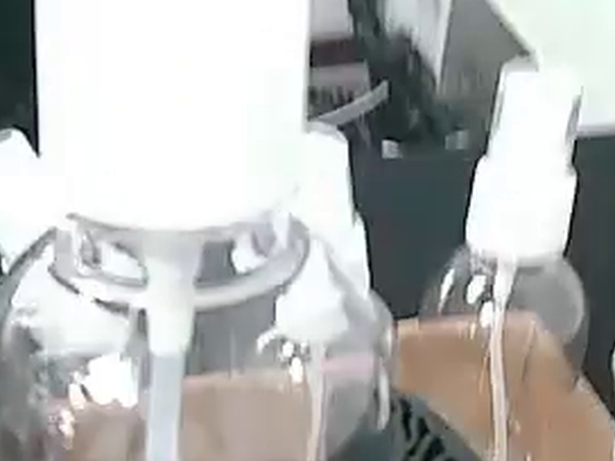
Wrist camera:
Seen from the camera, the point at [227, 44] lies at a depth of 9 cm.
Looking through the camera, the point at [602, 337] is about 35 cm away.
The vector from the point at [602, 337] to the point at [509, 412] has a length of 10 cm.
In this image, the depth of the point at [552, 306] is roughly 24 cm.
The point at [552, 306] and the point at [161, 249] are 16 cm apart.
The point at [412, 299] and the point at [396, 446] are 26 cm apart.
